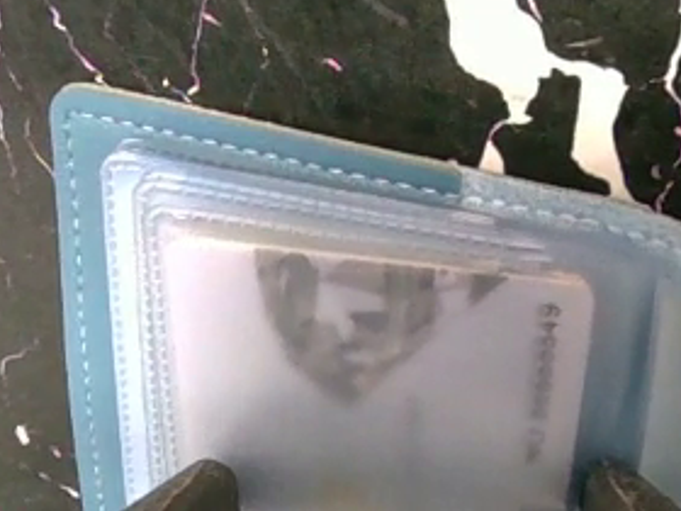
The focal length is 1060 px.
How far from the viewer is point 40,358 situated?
0.177m

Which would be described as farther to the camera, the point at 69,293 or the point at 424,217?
the point at 69,293

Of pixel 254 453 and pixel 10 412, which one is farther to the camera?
pixel 10 412

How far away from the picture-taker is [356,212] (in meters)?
0.128

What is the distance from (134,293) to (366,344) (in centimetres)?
3.3

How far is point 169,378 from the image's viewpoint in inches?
5.75

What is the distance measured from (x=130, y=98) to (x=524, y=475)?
0.072 m

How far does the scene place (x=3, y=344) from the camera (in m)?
0.179

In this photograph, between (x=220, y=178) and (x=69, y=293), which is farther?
(x=69, y=293)

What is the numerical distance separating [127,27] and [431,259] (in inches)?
2.05

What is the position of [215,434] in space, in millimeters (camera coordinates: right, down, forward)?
(-17, 25, 145)

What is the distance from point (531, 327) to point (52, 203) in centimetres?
7.6

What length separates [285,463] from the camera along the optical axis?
0.144 m

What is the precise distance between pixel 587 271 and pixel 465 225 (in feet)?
0.050

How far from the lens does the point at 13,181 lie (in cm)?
16.2

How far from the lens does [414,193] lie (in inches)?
5.00

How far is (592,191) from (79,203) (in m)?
0.073

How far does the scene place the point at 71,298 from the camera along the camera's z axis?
16.6cm

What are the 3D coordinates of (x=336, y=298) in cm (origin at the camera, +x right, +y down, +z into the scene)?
(0.0, 0.5, 13.1)

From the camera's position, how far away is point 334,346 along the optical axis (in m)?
0.134

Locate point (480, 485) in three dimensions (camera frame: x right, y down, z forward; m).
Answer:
(0.019, 0.031, 0.137)
